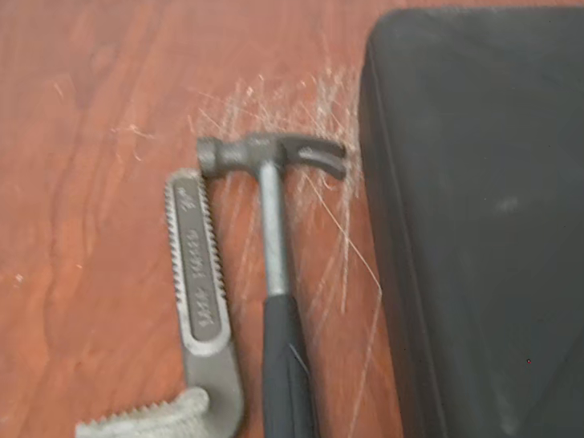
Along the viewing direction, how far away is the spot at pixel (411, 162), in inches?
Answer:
6.2 in
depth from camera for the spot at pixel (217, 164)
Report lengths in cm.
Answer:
23.5 cm
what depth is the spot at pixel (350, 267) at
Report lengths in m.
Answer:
0.203 m
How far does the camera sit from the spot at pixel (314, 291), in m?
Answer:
0.196 m
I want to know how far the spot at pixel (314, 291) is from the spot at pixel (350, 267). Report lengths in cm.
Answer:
1.7 cm
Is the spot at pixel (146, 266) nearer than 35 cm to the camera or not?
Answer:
Yes
